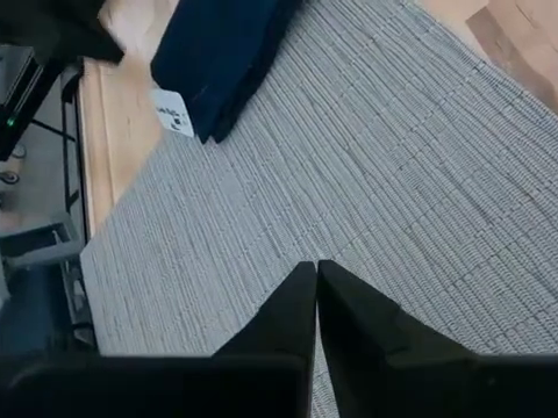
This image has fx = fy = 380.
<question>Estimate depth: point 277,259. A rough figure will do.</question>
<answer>Approximately 22 centimeters.</answer>
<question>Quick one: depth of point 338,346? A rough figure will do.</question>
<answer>Estimated at 8 centimeters.</answer>
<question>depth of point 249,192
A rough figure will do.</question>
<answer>Approximately 24 centimeters.</answer>
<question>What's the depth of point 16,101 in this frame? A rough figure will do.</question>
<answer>Close to 56 centimeters.</answer>
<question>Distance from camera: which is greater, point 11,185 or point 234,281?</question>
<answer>It would be point 11,185.</answer>
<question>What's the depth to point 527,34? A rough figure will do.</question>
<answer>Maybe 15 centimeters.</answer>
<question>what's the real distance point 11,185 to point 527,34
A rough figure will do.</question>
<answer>Just about 367 centimeters.</answer>
